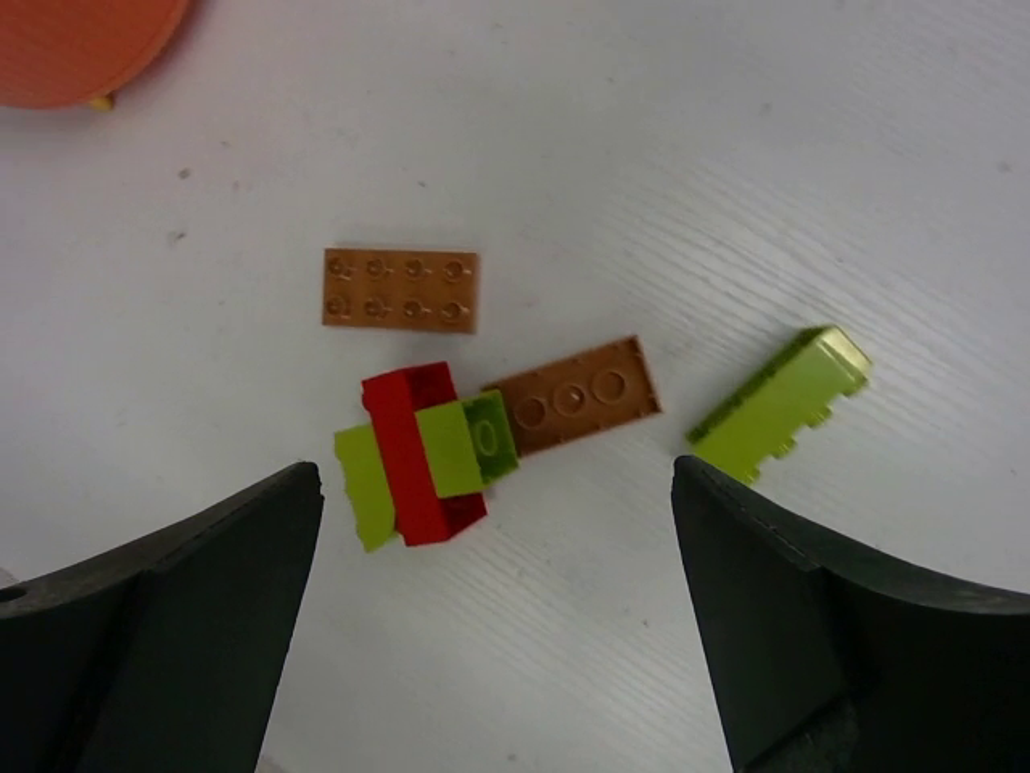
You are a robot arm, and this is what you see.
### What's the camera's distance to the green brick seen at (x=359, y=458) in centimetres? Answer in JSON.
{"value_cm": 23.6}

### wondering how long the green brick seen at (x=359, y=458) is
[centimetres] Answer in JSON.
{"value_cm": 4.4}

